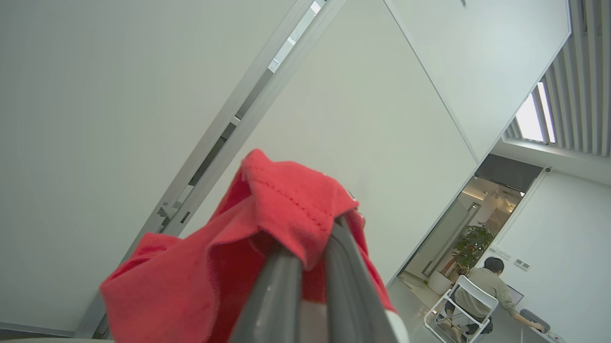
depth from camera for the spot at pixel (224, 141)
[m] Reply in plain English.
Roughly 0.565 m from the viewpoint.

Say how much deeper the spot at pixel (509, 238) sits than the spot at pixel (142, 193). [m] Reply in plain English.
About 2.080 m.

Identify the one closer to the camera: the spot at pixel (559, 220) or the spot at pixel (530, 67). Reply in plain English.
Looks like the spot at pixel (530, 67).

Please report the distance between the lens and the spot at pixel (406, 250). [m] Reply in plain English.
1.070 m from the camera.

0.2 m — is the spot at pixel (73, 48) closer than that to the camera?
no

